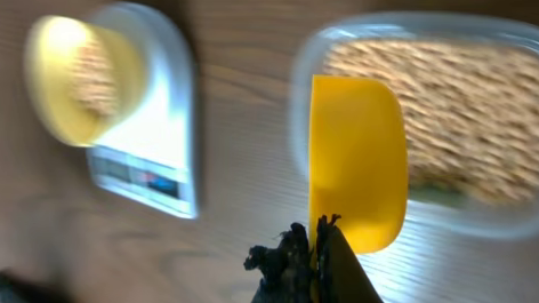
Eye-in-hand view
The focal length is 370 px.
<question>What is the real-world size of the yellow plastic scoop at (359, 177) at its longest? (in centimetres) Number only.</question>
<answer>5.6</answer>
